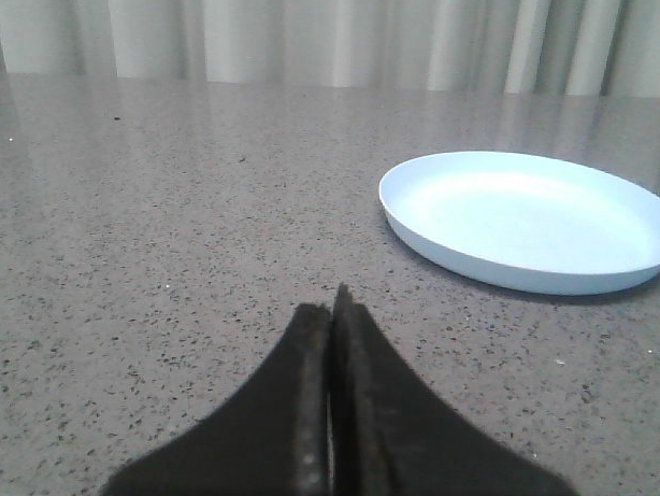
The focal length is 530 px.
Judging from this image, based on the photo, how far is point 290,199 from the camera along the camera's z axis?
0.38 m

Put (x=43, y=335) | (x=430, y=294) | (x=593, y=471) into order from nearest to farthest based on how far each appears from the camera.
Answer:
(x=593, y=471) < (x=43, y=335) < (x=430, y=294)

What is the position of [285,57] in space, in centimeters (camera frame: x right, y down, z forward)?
(-6.3, -27.0, 73.9)

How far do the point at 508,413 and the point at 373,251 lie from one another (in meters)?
0.13

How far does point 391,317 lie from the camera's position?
0.26 m

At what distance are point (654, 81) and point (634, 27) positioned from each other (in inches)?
3.09

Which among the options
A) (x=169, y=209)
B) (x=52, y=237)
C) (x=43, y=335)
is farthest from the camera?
(x=169, y=209)

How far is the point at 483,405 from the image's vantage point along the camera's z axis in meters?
0.21

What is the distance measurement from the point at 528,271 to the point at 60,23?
2.416ft

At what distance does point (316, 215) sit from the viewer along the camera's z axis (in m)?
0.35

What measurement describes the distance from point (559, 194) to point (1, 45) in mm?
744

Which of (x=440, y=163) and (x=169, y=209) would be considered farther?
(x=440, y=163)

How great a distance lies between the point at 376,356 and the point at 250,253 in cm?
22.1

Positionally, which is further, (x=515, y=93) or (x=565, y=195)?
(x=515, y=93)

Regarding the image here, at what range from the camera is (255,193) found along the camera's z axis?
0.39m

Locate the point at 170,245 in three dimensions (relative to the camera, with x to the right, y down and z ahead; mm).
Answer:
(-94, -1, 314)

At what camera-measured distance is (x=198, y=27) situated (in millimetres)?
721

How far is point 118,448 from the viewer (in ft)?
0.62

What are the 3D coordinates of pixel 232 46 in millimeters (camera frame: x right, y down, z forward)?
(-132, -273, 708)

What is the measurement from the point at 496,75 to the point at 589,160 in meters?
0.30

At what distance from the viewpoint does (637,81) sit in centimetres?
72.9

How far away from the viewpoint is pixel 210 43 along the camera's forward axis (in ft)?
2.37

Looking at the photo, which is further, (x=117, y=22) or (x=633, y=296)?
(x=117, y=22)
